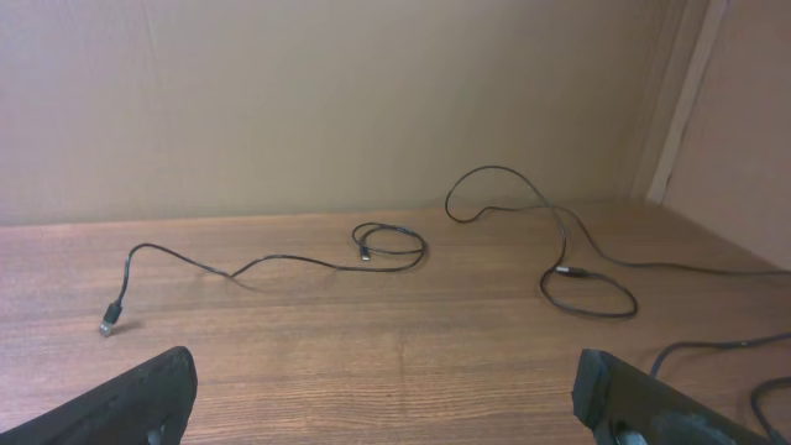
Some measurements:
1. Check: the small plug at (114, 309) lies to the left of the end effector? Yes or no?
yes
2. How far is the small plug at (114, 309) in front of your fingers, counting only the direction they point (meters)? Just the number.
0.238
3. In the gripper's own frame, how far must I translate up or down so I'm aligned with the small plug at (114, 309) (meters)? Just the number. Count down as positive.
0.164
